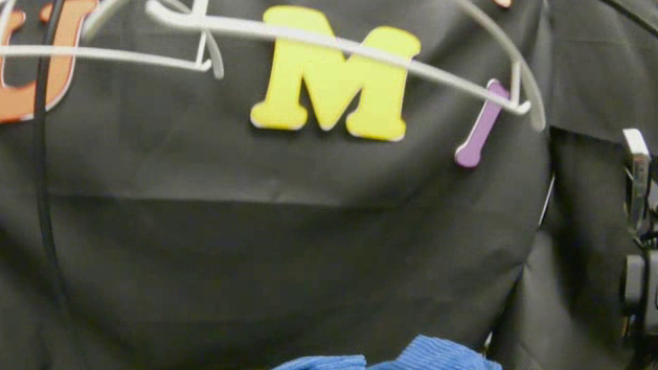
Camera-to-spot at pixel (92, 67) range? 42.8 centimetres
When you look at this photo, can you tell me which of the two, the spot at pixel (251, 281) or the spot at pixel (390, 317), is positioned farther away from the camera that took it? the spot at pixel (390, 317)
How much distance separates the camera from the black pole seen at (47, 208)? 32.9 centimetres
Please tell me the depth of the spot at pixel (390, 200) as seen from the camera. 72.2 centimetres
